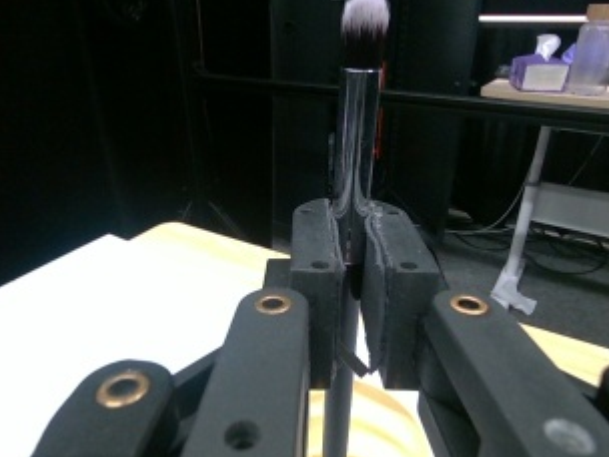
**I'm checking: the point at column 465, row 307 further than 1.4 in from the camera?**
yes

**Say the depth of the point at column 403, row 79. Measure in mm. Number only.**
1516

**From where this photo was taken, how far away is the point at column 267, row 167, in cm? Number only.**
148.3

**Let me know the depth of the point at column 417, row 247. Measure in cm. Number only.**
8.8

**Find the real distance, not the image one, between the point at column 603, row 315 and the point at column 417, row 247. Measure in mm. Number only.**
1727

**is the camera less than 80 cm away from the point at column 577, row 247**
no

